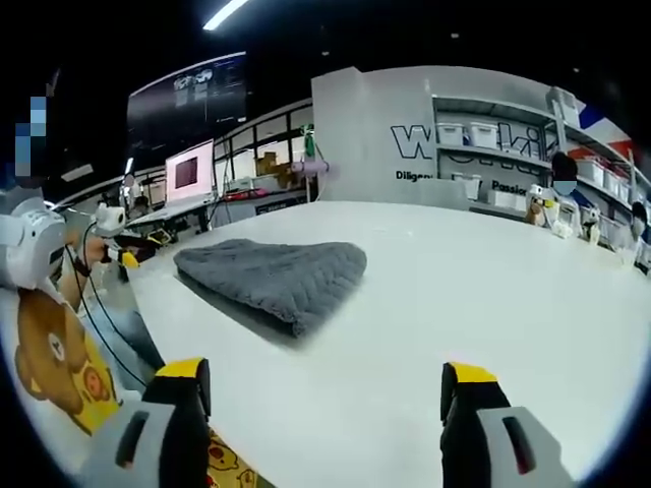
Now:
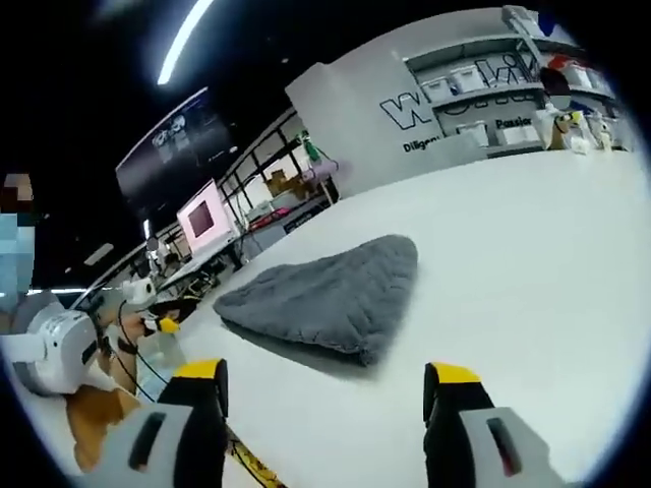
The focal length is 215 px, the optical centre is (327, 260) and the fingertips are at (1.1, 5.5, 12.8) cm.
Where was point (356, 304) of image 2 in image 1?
[301, 287]
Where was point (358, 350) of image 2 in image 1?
[293, 320]
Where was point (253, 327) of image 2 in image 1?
[207, 284]
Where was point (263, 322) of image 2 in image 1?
[219, 281]
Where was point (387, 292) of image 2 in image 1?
[329, 286]
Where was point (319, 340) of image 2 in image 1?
[264, 305]
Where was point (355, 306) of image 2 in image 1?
[300, 288]
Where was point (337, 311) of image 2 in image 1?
[284, 288]
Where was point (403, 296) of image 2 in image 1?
[342, 293]
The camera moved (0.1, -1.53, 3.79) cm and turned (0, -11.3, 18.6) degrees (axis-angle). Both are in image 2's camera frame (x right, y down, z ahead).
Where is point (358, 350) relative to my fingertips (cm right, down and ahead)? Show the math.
Match in image 1: (293, 320)
Lens distortion: too large to triangulate
Depth ≈ 16.2 cm
Right of the camera ≈ 2.5 cm
Down from the camera ≈ 7.2 cm
Offset = (right, down, depth) - fingertips = (2.5, 7.2, 16.2) - (1.1, 5.5, 12.8) = (1.4, 1.7, 3.4) cm
Between the fingers? no
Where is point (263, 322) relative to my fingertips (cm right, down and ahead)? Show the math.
Match in image 1: (219, 281)
Lens distortion: small
Corrected for the turn = (219, 281) rotated by (0, 11.3, -18.6) degrees = (278, 304)
Parallax in y = 304 - 322 = -18 px
Pixels from centre = 304 - 260 = 44 px
Depth = (focal length · move down - pixels from centre · move ahead) / parallax = (215 · (-1.53) - 44 · 3.79) / (-18) = (-328.95 - 166.76) / (-18) = -495.71 / (-18) = 27.5 cm
Right of the camera ≈ -8.6 cm
Down from the camera ≈ 8.5 cm
Offset = (right, down, depth) - fingertips = (-8.6, 8.5, 27.5) - (1.1, 5.5, 12.8) = (-9.7, 3.0, 14.7) cm
Between the fingers? no
